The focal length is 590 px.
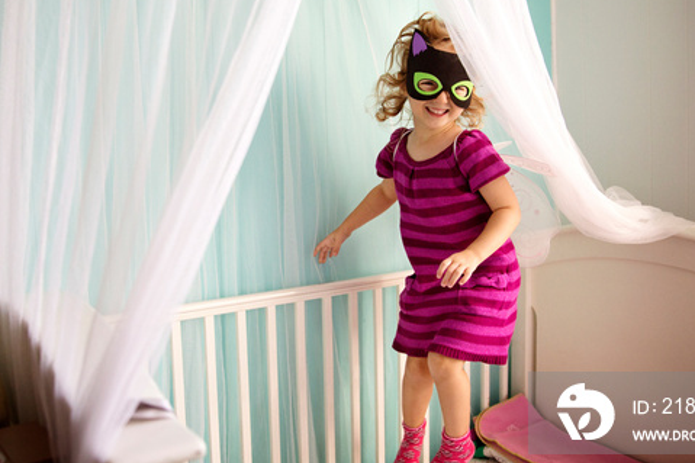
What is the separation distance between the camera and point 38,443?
859 mm

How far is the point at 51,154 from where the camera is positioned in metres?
0.92

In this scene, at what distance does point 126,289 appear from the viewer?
0.83 metres

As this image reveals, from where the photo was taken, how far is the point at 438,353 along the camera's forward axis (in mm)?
1425

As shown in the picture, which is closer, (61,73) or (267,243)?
(61,73)

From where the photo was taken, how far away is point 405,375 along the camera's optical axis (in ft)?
5.23

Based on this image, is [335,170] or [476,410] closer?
[335,170]

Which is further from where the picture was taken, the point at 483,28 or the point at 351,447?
the point at 351,447

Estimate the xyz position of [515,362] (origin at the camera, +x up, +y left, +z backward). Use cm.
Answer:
(-46, -59, -219)

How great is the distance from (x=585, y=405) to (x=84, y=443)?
1720 millimetres

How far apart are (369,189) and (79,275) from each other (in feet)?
3.37

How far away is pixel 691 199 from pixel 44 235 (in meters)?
1.80

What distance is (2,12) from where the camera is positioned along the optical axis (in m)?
1.00

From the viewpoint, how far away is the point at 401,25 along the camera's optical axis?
5.23ft

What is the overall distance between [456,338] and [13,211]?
980 mm

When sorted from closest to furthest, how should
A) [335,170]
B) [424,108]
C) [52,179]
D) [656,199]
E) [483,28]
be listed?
[52,179] < [483,28] < [424,108] < [335,170] < [656,199]

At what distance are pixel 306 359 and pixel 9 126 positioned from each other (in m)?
1.03

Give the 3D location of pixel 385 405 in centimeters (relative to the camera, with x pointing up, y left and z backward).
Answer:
(-54, -11, -190)

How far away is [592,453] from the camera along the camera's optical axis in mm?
1907

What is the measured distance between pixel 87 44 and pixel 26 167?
0.25m

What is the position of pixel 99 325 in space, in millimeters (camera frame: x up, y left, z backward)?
(-131, 345, -805)

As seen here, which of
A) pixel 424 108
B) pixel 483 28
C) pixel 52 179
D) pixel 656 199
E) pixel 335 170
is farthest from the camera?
pixel 656 199

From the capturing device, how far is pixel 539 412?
2.13 meters
